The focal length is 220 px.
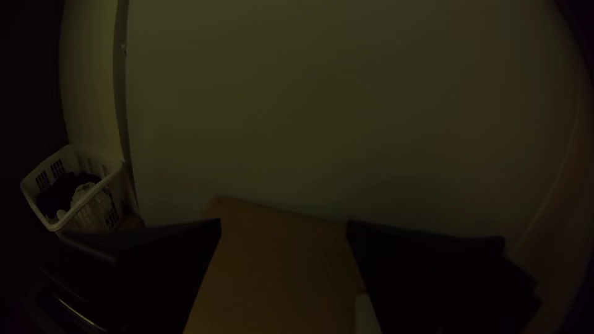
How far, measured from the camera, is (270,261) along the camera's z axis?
0.44m

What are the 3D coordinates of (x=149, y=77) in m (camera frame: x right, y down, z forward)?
(-0.381, -0.263, 0.479)

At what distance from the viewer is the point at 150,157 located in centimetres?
60.9

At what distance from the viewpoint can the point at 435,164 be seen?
468mm

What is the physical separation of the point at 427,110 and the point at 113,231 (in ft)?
3.71

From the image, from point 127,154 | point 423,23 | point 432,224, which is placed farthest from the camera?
point 127,154

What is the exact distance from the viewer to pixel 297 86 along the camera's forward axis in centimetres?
44.6

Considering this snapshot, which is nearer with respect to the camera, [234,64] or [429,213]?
[234,64]

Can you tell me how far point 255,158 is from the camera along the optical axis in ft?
1.79

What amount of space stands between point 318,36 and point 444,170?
0.48 metres

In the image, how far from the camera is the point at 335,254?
1.565 ft

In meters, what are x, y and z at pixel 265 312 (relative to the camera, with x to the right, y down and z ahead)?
(-0.033, 0.269, 0.335)

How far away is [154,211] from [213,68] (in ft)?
1.98

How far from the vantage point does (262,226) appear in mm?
526

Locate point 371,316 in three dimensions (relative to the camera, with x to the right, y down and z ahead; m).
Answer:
(0.178, 0.299, 0.331)

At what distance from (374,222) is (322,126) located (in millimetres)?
332

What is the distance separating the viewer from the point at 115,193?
2.160 feet

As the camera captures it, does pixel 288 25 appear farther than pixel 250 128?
No

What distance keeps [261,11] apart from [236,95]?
0.21 metres

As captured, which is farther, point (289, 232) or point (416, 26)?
point (289, 232)

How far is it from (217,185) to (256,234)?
19.9 cm

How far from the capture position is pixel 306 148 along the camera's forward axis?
51.1 centimetres

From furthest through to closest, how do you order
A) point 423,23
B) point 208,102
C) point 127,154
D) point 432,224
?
1. point 127,154
2. point 432,224
3. point 208,102
4. point 423,23
